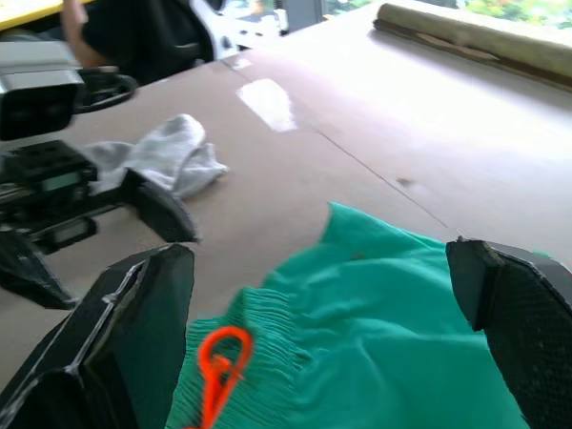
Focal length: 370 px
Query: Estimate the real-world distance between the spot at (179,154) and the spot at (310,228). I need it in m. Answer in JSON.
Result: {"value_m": 0.189}
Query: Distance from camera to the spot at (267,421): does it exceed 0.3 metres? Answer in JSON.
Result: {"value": false}
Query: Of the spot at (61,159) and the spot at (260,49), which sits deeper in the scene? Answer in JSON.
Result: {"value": "spot at (260,49)"}
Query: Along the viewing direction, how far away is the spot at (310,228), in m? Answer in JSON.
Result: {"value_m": 0.300}
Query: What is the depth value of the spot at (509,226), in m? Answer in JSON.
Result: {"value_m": 0.261}
